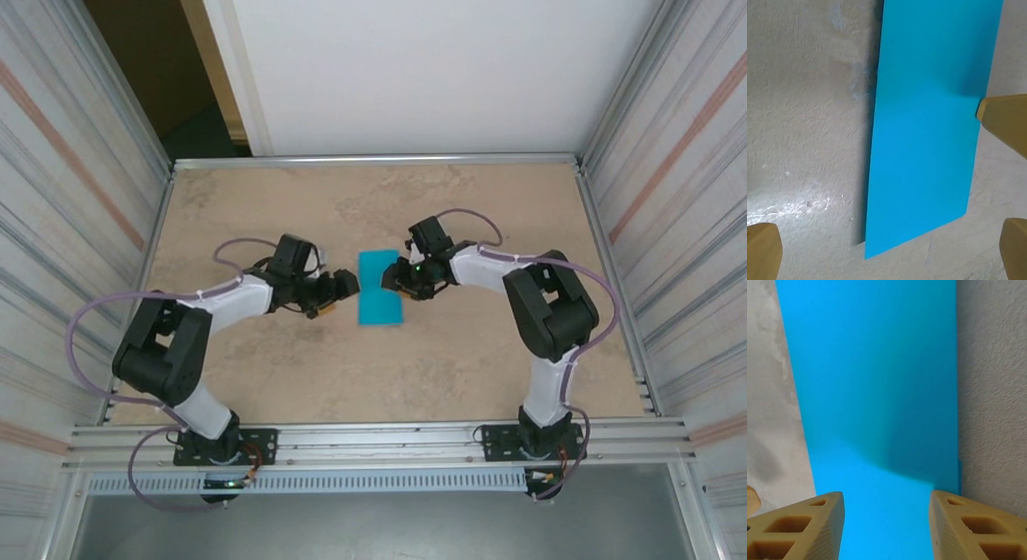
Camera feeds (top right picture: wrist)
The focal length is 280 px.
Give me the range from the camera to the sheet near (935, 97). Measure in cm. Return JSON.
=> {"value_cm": 17}
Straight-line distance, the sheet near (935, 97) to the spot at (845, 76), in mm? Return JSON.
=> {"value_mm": 64}
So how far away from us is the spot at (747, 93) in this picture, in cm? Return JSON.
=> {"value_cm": 10}
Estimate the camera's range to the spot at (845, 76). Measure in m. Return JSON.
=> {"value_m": 0.12}
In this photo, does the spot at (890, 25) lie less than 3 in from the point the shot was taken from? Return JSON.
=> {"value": false}
